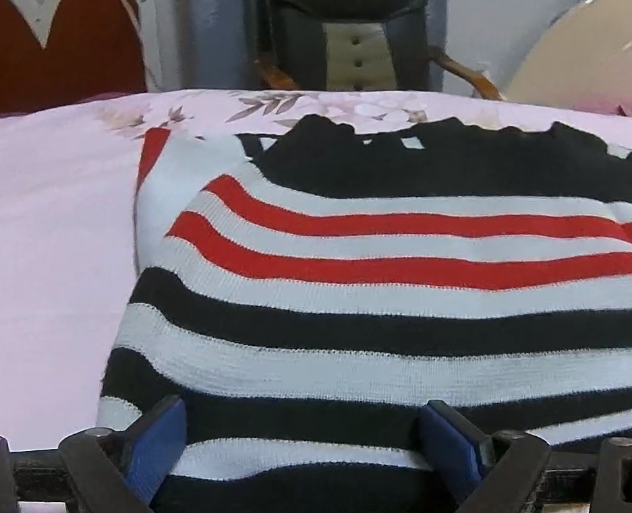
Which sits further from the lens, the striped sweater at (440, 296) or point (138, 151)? Point (138, 151)
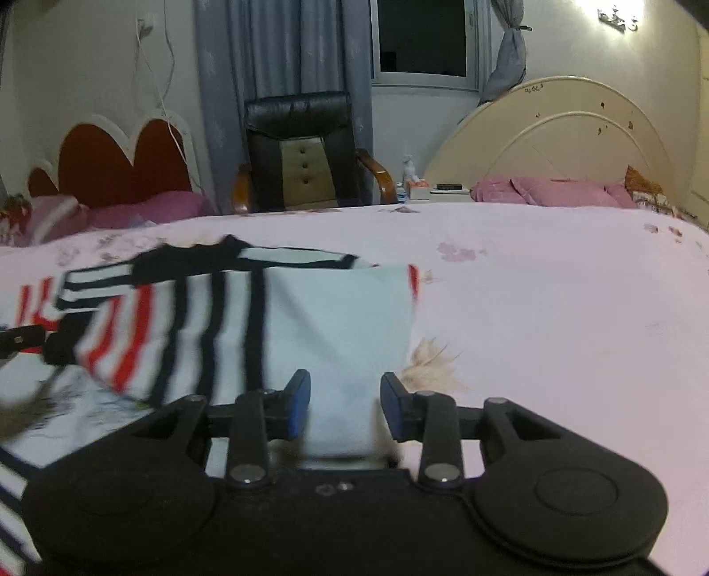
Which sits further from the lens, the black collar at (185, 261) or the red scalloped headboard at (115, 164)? The red scalloped headboard
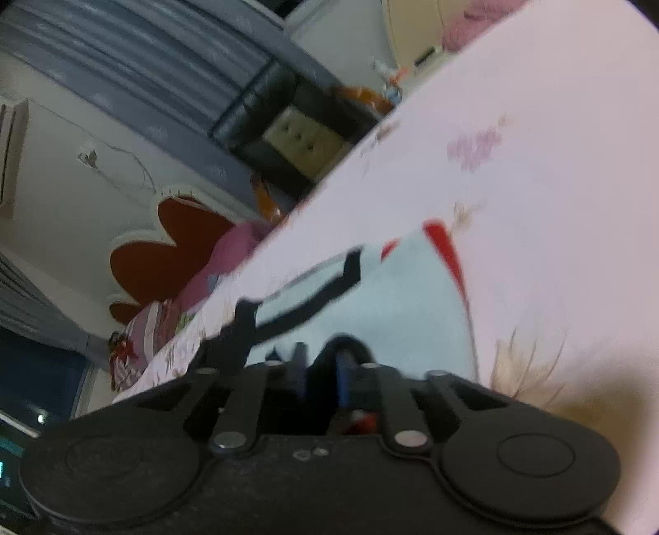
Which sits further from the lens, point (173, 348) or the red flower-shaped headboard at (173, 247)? The red flower-shaped headboard at (173, 247)
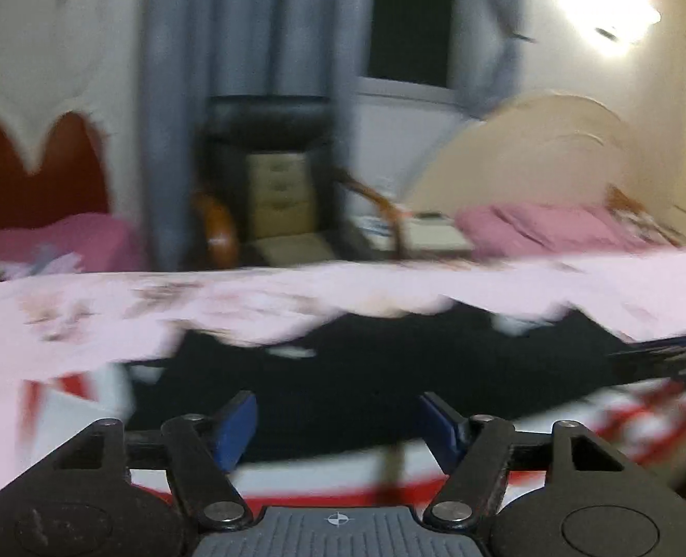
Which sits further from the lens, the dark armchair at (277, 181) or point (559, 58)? Point (559, 58)
